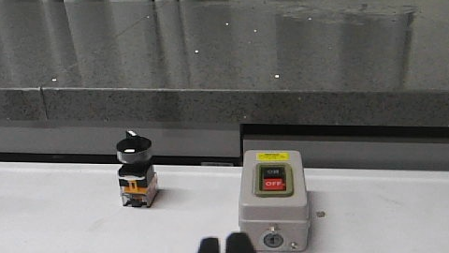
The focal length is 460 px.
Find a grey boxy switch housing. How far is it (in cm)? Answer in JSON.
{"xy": [275, 200], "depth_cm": 38.0}
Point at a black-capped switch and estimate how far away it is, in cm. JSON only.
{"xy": [137, 169], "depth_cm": 44.7}
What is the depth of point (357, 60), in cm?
57.8
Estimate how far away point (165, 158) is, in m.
0.55
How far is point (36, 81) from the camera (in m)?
0.54
